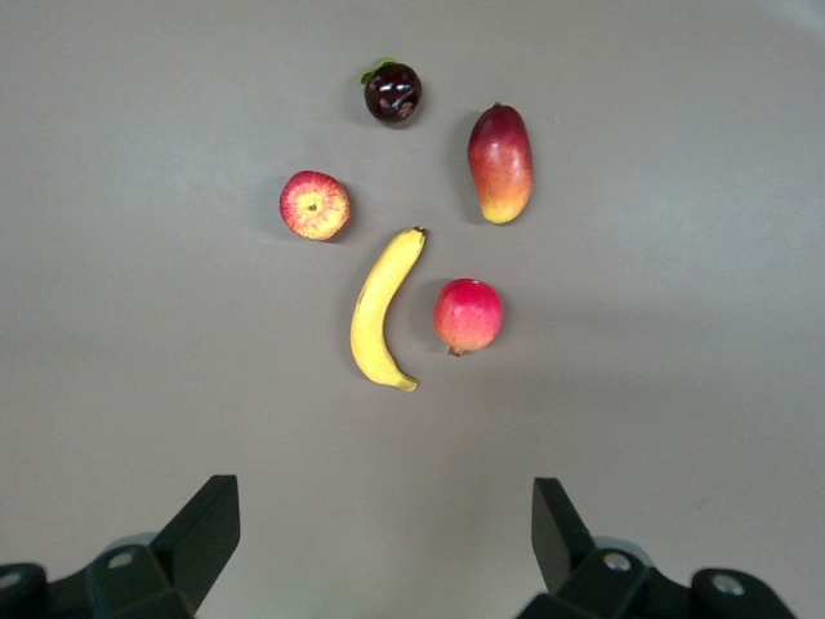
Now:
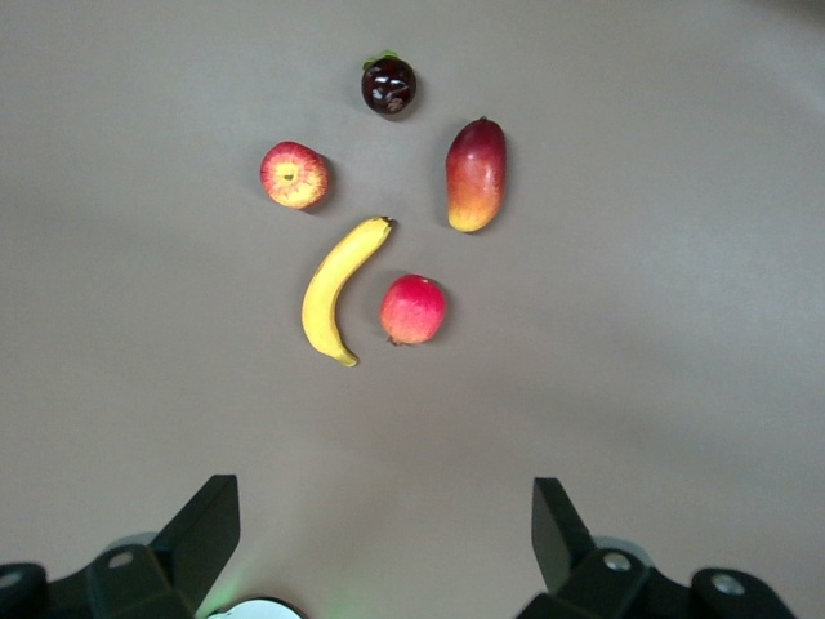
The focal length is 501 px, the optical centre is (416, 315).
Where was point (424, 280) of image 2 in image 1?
[475, 281]
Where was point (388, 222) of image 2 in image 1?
[421, 232]
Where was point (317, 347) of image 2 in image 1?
[374, 378]
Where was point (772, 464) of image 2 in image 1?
out of view
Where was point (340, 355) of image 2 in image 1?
[400, 381]
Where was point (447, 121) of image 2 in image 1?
[457, 117]
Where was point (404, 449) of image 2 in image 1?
[485, 462]
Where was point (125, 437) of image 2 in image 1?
hidden
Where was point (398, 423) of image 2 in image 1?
[474, 437]
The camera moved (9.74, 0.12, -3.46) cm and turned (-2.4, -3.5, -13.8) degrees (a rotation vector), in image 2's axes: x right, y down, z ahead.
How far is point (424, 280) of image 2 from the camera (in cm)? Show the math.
Same point in image 1: (475, 281)
Lens distortion: small
With the camera's turn undone = (475, 281) rotated by (2.4, 3.5, 13.8) degrees = (515, 279)
Disparity in x = 515 − 424 = 91 px
Pixels from centre = 515 − 416 = 99 px
Depth = (focal length × move right − pixels from centre × move ahead) / disparity = (501 × 9.74 − 99 × (-3.46)) / 91 = (4879.74 − (-342.54)) / 91 = 5222.28 / 91 = 57.4 cm
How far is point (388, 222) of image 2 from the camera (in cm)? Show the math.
Same point in image 1: (421, 232)
Lens distortion: small
With the camera's turn undone = (421, 232) rotated by (2.4, 3.5, 13.8) degrees = (474, 217)
Disparity in x = 474 − 388 = 86 px
Pixels from centre = 474 − 416 = 58 px
Depth = (focal length × move right − pixels from centre × move ahead) / disparity = (501 × 9.74 − 58 × (-3.46)) / 86 = (4879.74 − (-200.68)) / 86 = 5080.42 / 86 = 59.1 cm
